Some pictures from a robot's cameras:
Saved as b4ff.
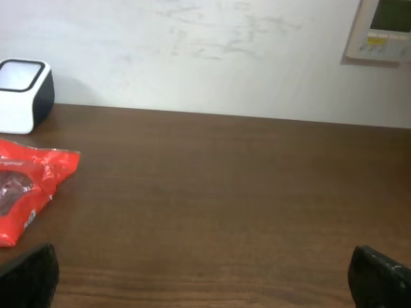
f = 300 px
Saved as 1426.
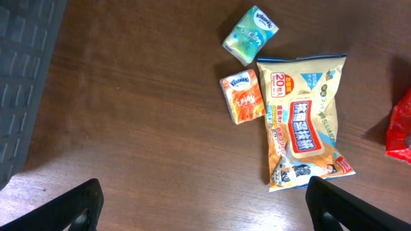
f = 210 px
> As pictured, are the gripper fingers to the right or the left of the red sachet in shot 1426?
left
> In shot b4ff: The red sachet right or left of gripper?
left
